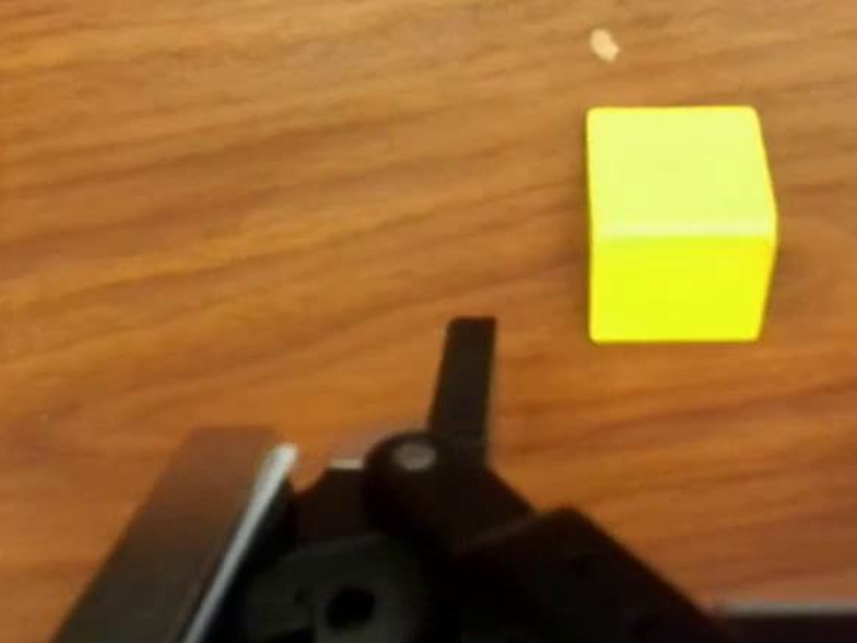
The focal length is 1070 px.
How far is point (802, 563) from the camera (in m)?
0.201
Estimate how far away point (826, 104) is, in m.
0.195
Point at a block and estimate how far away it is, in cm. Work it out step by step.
Position in the image: (683, 208)
Endpoints: (680, 108), (684, 341)
Apparent span = √((684 − 680)² + (341 − 108)²) = 233 px
Physical span ≈ 4.1 cm
Depth = focal length × physical span ÷ apparent span = 1070 × 4.1 ÷ 233 = 18.8 cm
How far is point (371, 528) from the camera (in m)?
0.113
